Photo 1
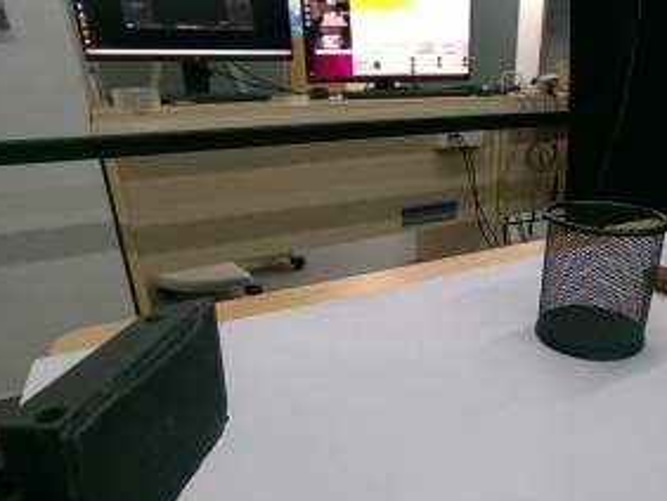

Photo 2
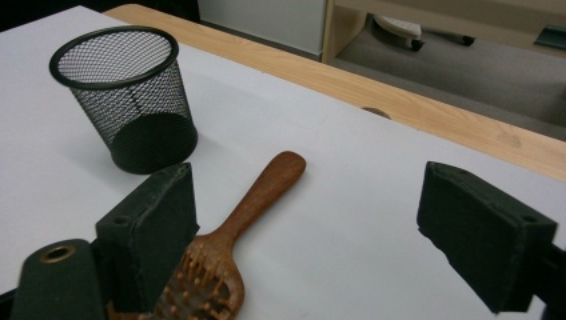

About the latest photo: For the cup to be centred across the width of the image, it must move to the right.
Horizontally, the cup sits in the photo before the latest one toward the right.
